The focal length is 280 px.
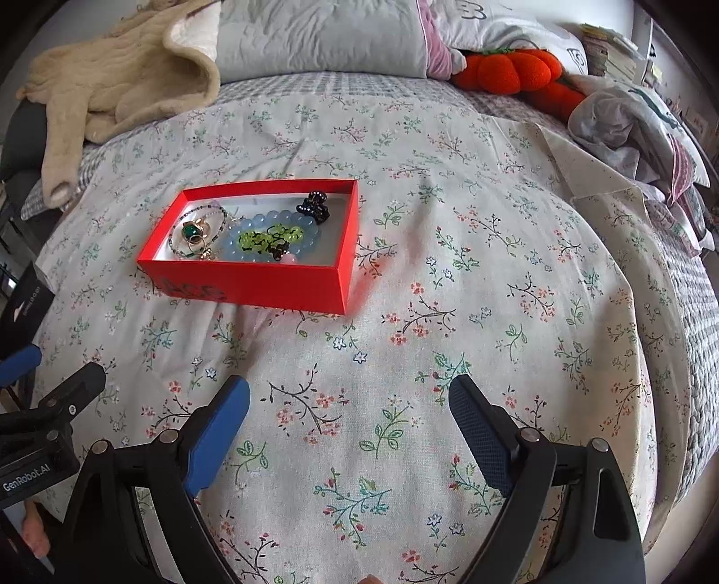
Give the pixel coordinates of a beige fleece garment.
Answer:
(121, 85)

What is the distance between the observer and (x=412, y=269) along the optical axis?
0.224 meters

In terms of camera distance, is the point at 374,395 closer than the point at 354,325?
Yes

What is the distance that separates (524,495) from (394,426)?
127 millimetres

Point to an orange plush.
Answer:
[516,69]

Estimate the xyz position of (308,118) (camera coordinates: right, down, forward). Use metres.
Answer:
(-0.073, -0.308, 0.381)

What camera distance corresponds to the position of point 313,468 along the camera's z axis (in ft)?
0.482

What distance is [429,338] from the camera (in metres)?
0.200

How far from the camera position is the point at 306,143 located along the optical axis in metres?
0.371

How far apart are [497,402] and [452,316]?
0.251 feet

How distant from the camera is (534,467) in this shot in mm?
52

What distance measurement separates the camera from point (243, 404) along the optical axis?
0.327 ft

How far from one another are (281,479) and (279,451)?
0.062 ft

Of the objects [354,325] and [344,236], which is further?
[354,325]

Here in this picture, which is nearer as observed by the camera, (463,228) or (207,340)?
(207,340)

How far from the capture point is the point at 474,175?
12.44 inches

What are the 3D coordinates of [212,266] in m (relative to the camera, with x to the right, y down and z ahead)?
(-0.097, -0.026, 0.174)

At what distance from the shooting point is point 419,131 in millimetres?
374

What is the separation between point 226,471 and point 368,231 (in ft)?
0.761
